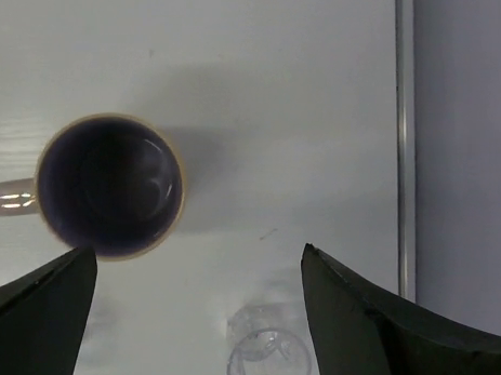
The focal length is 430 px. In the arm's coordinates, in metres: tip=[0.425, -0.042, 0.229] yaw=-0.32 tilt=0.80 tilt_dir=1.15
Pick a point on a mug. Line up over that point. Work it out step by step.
Mug: pixel (106, 188)
Spot straight below the gripper: (182, 206)
Gap right in the picture ~ -0.063 m
Gap up in the picture ~ 0.016 m
Picture right, in the arm's axes = (cos(yaw), sin(yaw)) = (cos(-0.32), sin(-0.32)) = (0.949, -0.315)
Picture up, in the arm's axes = (-sin(yaw), cos(yaw)) = (0.315, 0.949)
Move = gap right * picture right + gap up * picture up = -0.063 * (0.949, -0.315) + 0.016 * (0.315, 0.949) = (-0.055, 0.035) m
Goal = tip + move = (0.425, -0.042) + (-0.055, 0.035) = (0.370, -0.007) m
Length of the move = sqrt((-0.055)**2 + 0.035**2) = 0.065 m
Lined up before the move (within 0.02 m)? 0.065 >= 0.02, so no
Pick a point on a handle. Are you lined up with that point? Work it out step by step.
Handle: pixel (12, 197)
Spot straight below the gripper: (182, 206)
Gap right in the picture ~ -0.108 m
Gap up in the picture ~ 0.014 m
Picture right, in the arm's axes = (cos(yaw), sin(yaw)) = (cos(-0.32), sin(-0.32)) = (0.949, -0.315)
Picture up, in the arm's axes = (-sin(yaw), cos(yaw)) = (0.315, 0.949)
Move = gap right * picture right + gap up * picture up = -0.108 * (0.949, -0.315) + 0.014 * (0.315, 0.949) = (-0.098, 0.047) m
Goal = tip + move = (0.425, -0.042) + (-0.098, 0.047) = (0.327, 0.005) m
Length of the move = sqrt((-0.098)**2 + 0.047**2) = 0.109 m
Lined up (within 0.02 m)? 0.109 >= 0.02, so no
